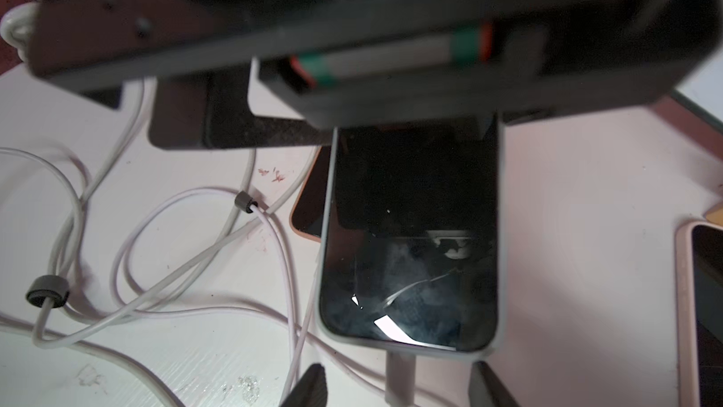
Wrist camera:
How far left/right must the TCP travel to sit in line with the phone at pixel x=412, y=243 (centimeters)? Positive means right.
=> 0.6
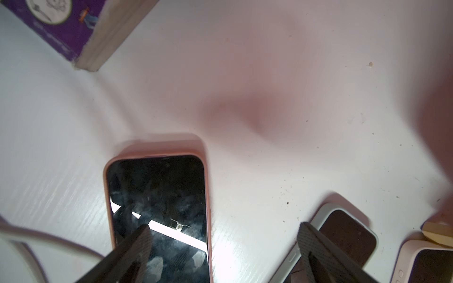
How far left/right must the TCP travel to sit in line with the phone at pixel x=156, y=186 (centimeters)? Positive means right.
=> -5.2
